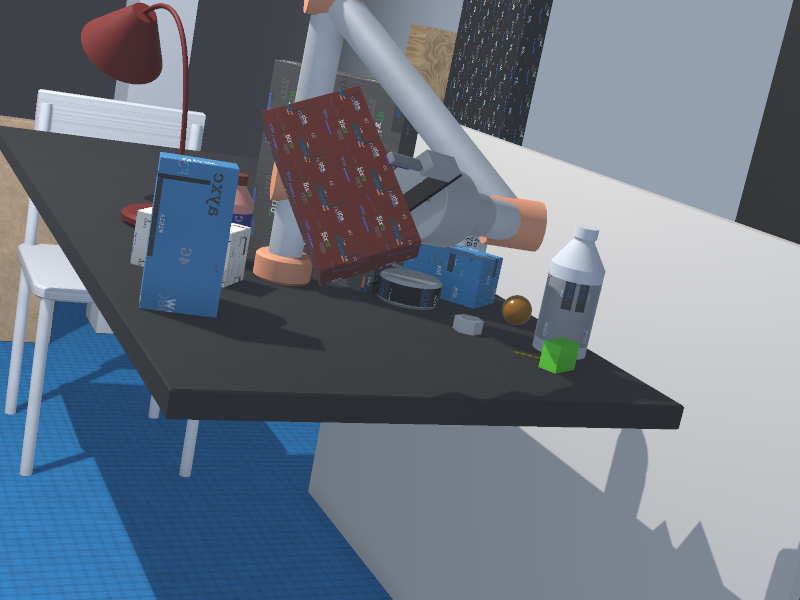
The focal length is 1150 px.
From the camera's viewpoint, the farther of the point at (x=309, y=184) and the can seen at (x=409, y=289) is the can seen at (x=409, y=289).
Out of the point at (x=238, y=457) and the box seen at (x=460, y=273), closest to the camera is the box seen at (x=460, y=273).
The distance between the lens and the ball seen at (x=517, y=310) is 1.51 meters.
For the nut seen at (x=468, y=324) versus the point at (x=345, y=117), the deeper object is the nut seen at (x=468, y=324).
Of the pair the point at (x=549, y=297) and the point at (x=361, y=224), the one farther out is the point at (x=549, y=297).
From the viewpoint of this photo, the point at (x=678, y=262) is 1.70 meters away.
The distance from the camera to the point at (x=99, y=42) is 1.79 meters.
